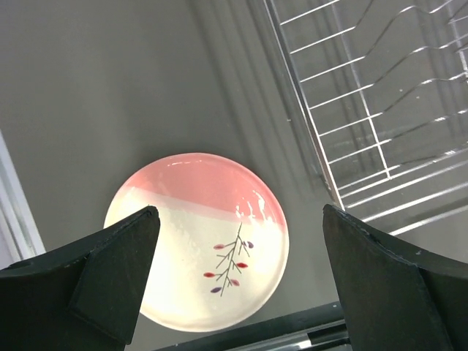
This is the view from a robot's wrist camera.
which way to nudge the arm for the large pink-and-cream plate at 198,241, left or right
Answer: It's left for the large pink-and-cream plate at 198,241.
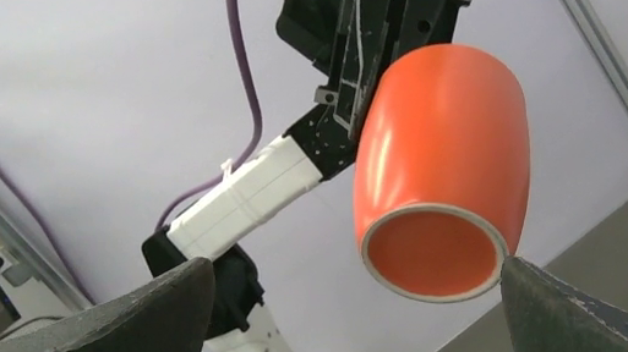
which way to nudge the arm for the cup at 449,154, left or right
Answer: It's right for the cup at 449,154.
